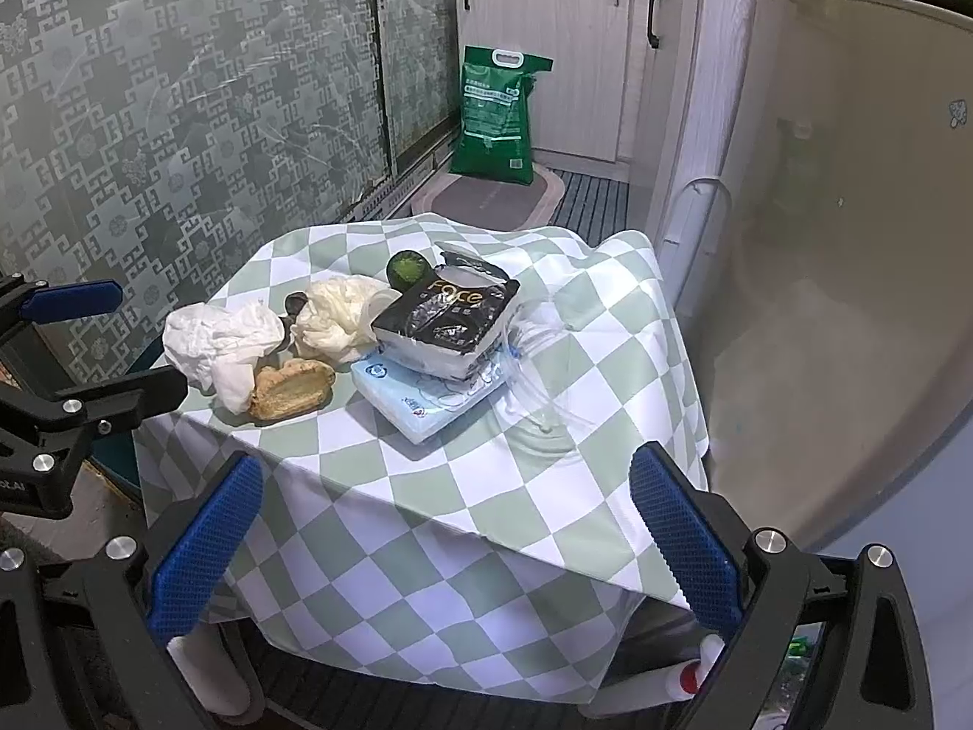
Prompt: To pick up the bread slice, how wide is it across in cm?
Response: 2.7

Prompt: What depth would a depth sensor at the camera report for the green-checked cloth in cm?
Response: 16.4

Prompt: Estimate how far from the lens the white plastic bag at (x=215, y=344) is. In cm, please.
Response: 23.5

